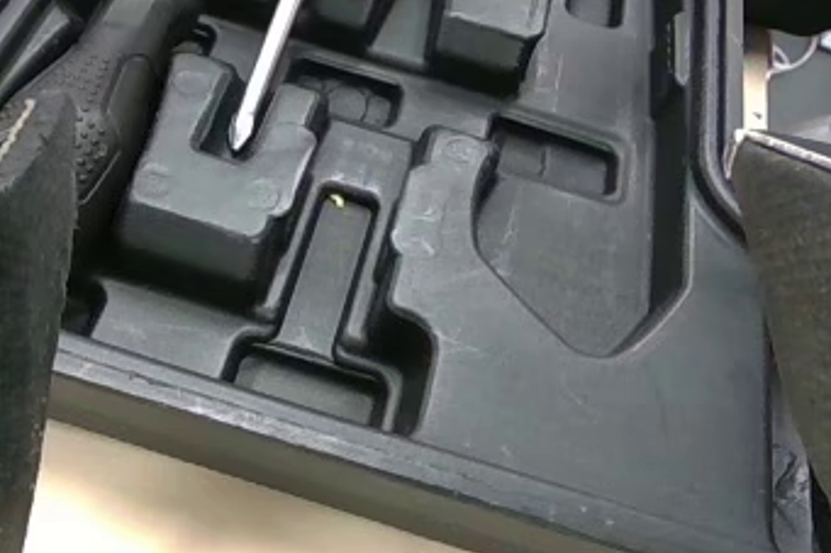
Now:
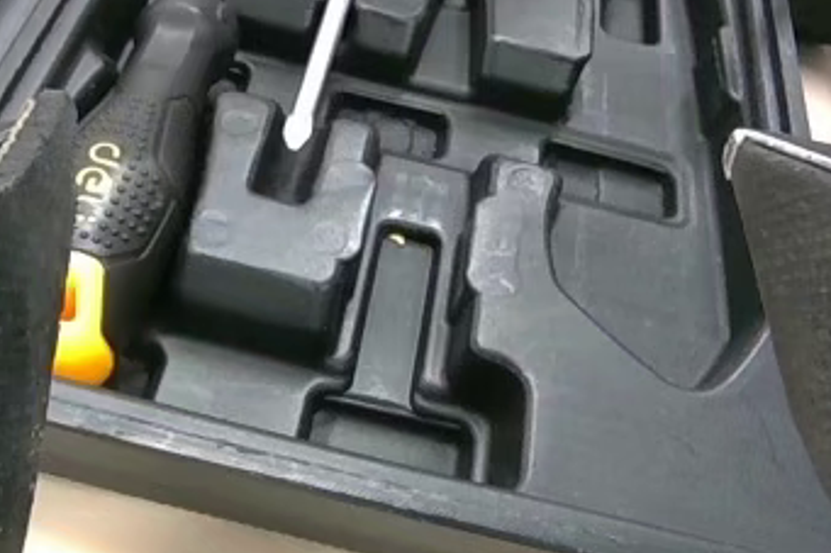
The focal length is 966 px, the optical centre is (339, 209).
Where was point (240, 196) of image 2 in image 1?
[183, 151]
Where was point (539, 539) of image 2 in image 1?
[418, 481]
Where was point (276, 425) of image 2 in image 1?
[203, 367]
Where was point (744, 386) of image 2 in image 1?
[646, 356]
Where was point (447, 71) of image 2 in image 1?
[404, 44]
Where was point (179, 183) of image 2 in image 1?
[126, 136]
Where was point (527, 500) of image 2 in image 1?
[412, 445]
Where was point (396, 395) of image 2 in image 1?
[318, 346]
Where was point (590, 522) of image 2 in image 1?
[469, 469]
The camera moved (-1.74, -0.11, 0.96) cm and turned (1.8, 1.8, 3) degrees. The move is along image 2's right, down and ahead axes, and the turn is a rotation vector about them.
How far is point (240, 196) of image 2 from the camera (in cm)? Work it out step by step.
Match in image 1: (183, 151)
Lens distortion: small
Corrected for the turn = (183, 151) rotated by (-1.8, -1.8, -3) degrees = (150, 190)
Disparity in x = 150 - 240 = -90 px
Pixels from centre = 150 - 339 = -189 px
Depth = (focal length × move right - pixels from centre × move ahead) / disparity = (966 × (-1.74) - (-189) × 0.96) / (-90) = (-1680.84 - (-181.44)) / (-90) = -1499.4 / (-90) = 16.7 cm
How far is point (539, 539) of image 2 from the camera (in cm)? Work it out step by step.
Match in image 1: (418, 481)
Lens distortion: small
Corrected for the turn = (418, 481) rotated by (-1.8, -1.8, -3) degrees = (403, 510)
Disparity in x = 403 - 539 = -136 px
Pixels from centre = 403 - 339 = 64 px
Depth = (focal length × move right - pixels from centre × move ahead) / disparity = (966 × (-1.74) - 64 × 0.96) / (-136) = (-1680.84 - 61.44) / (-136) = -1742.28 / (-136) = 12.8 cm
